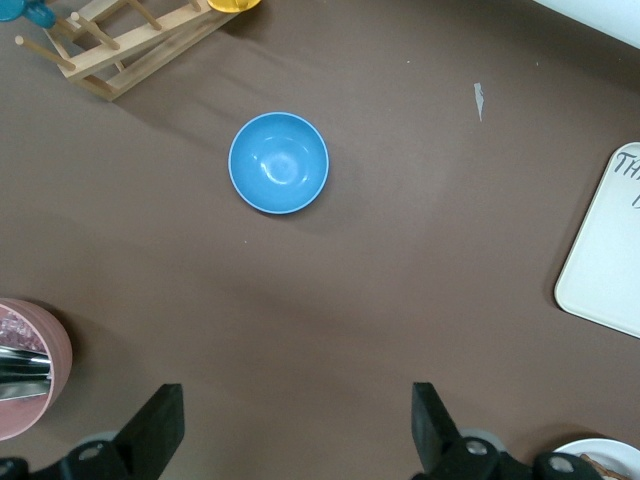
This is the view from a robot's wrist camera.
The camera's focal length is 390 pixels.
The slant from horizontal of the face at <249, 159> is 34 deg.
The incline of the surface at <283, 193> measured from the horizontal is 15 deg.
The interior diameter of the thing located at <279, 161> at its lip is 0.124 meters.
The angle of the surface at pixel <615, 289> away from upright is 90 deg.
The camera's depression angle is 85 deg.
